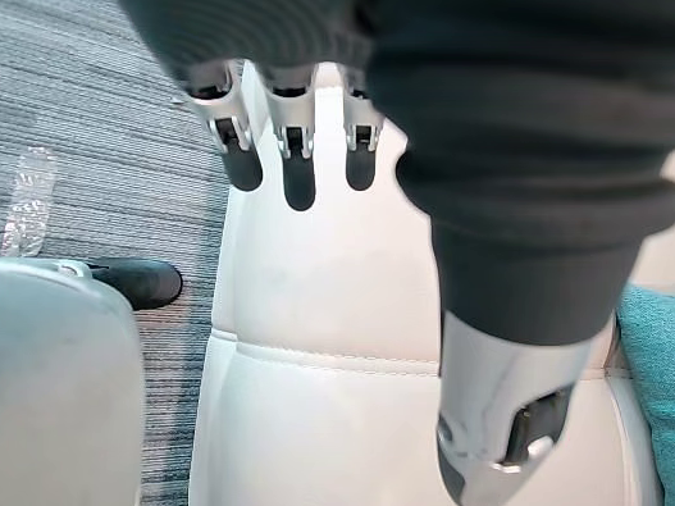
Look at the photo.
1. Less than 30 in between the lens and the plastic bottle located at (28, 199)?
Yes.
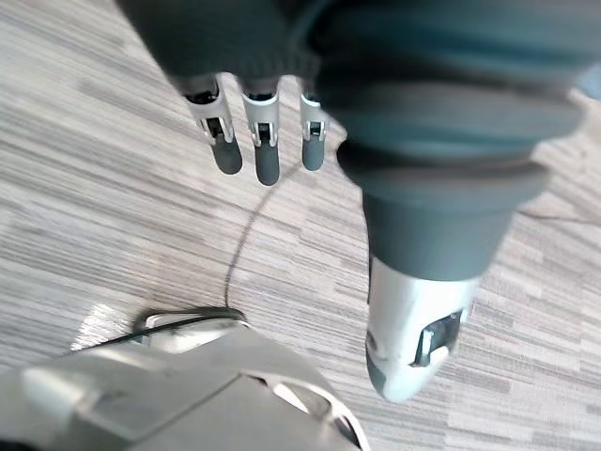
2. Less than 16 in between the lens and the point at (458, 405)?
No.
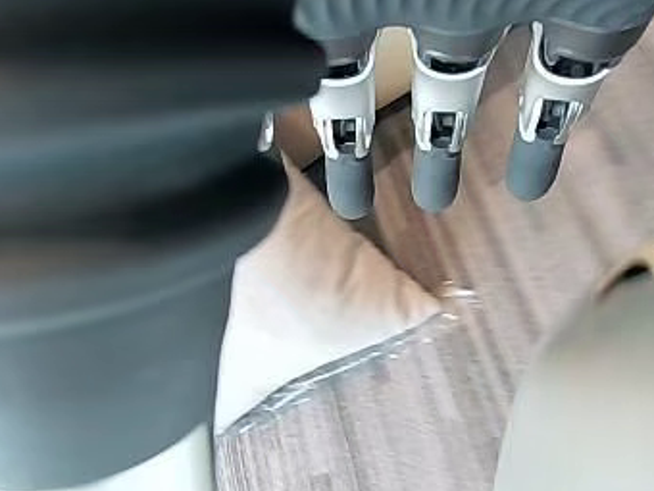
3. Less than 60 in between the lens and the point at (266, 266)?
Yes.
